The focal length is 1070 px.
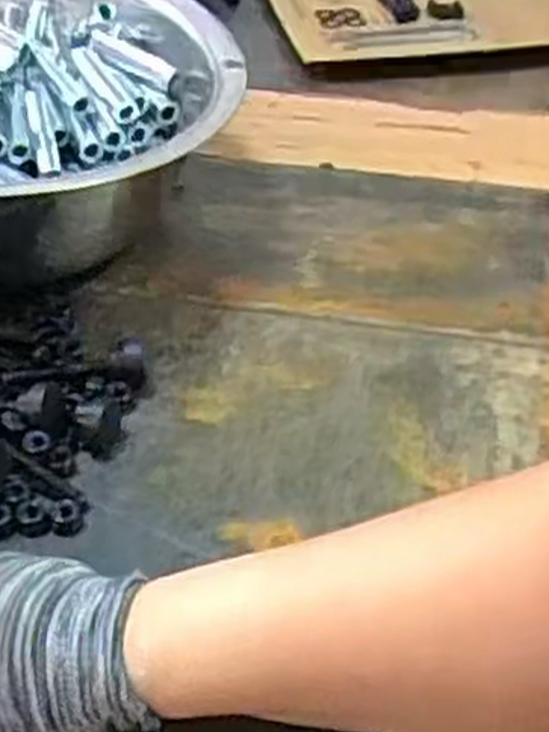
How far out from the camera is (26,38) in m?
0.773

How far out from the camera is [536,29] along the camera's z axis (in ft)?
3.089

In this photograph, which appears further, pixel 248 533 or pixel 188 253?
pixel 188 253

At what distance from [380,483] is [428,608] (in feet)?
0.589

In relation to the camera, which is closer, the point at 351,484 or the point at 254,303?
the point at 351,484

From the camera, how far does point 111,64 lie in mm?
754

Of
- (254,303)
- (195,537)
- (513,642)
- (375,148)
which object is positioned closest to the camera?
(513,642)

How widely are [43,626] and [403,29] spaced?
0.698 metres

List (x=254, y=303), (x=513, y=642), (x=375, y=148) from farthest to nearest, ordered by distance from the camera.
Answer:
(x=375, y=148)
(x=254, y=303)
(x=513, y=642)

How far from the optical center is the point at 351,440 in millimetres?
577

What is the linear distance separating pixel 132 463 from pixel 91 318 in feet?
0.415

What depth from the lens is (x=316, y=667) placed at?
1.235 feet

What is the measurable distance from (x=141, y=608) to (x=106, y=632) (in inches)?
0.80

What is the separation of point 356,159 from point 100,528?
1.281 feet

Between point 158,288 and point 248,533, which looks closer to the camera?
point 248,533

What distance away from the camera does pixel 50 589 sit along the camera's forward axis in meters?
0.392

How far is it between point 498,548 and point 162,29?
0.512m

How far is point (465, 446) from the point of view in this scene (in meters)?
0.577

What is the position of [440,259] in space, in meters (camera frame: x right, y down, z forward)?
(0.104, -0.065, 0.713)

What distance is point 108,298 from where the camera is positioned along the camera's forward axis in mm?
659

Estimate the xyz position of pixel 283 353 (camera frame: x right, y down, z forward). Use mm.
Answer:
(4, -6, 633)

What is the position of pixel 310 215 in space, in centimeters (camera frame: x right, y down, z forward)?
(2.3, -9.9, 74.6)

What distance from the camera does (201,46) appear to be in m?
0.748
